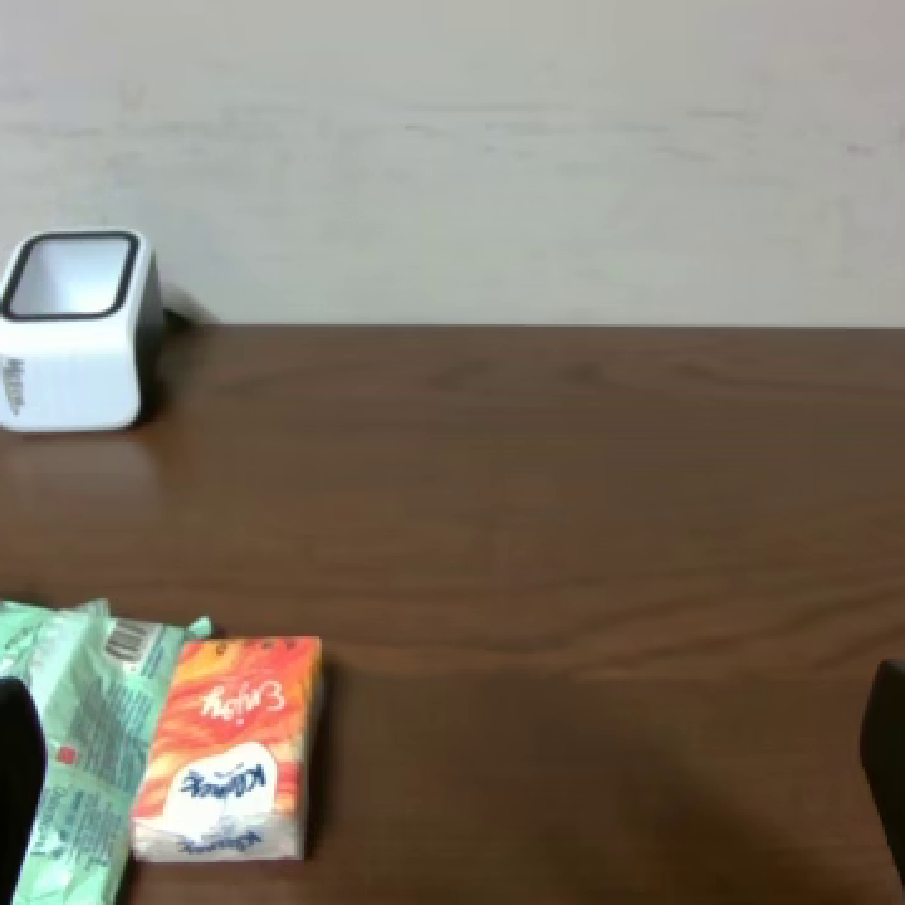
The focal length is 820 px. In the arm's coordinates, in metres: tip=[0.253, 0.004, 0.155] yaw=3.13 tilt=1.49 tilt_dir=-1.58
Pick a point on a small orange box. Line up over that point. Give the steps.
Small orange box: pixel (219, 813)
Where the gripper would land: below the picture
Offset right in the picture ≈ -0.066 m
Offset up in the picture ≈ 0.090 m
Picture right, in the arm's axes = (cos(yaw), sin(yaw)) = (cos(3.13), sin(3.13)) = (-1.000, 0.012)
Picture up, in the arm's axes = (-sin(yaw), cos(yaw)) = (-0.012, -1.000)
Move = offset right × picture right + offset up × picture up = -0.066 × (-1.000, 0.012) + 0.090 × (-0.012, -1.000) = (0.065, -0.091) m
Target = tip + move = (0.253, 0.004) + (0.065, -0.091) = (0.318, -0.087) m
Length of the move = √(0.065² + (-0.091)²) = 0.112 m
Lined up before moving (within 0.02 m)? 0.112 ≥ 0.02, so no
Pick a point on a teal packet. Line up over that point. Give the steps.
Teal packet: pixel (96, 662)
Where the gripper would land: below the picture
Offset right in the picture ≈ -0.121 m
Offset up in the picture ≈ 0.143 m
Picture right, in the arm's axes = (cos(yaw), sin(yaw)) = (cos(3.13), sin(3.13)) = (-1.000, 0.012)
Picture up, in the arm's axes = (-sin(yaw), cos(yaw)) = (-0.012, -1.000)
Move = offset right × picture right + offset up × picture up = -0.121 × (-1.000, 0.012) + 0.143 × (-0.012, -1.000) = (0.119, -0.144) m
Target = tip + move = (0.253, 0.004) + (0.119, -0.144) = (0.372, -0.140) m
Length of the move = √(0.119² + (-0.144)²) = 0.187 m
Lined up before moving (within 0.02 m)? 0.187 ≥ 0.02, so no
